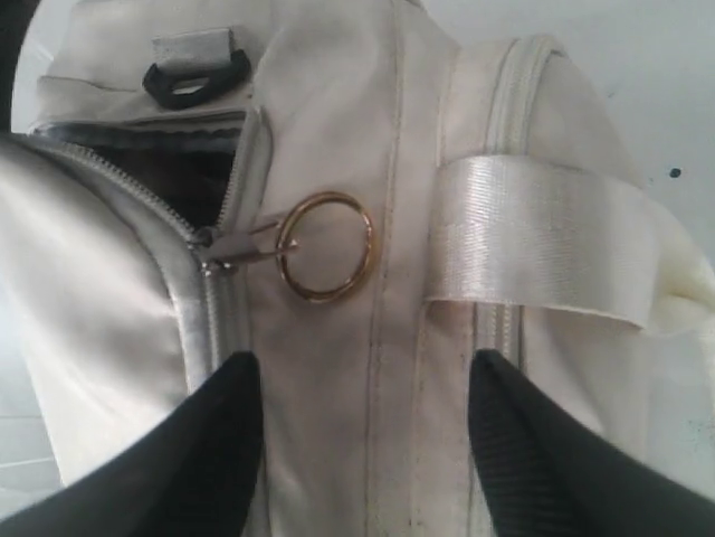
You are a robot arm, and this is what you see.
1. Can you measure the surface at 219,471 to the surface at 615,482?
Approx. 5.8 cm
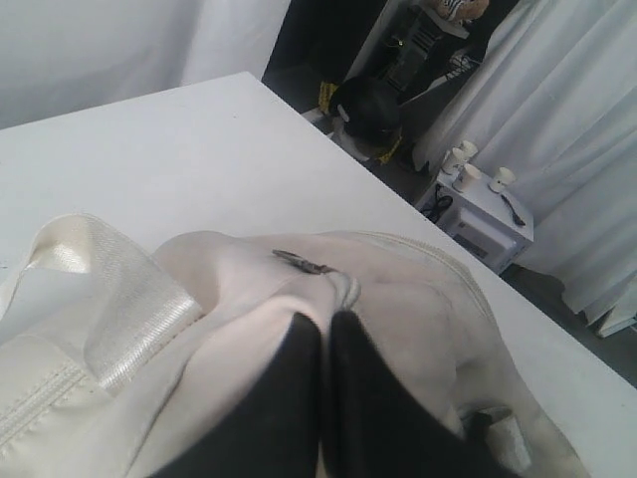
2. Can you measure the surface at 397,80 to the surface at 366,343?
Approx. 248.4 cm
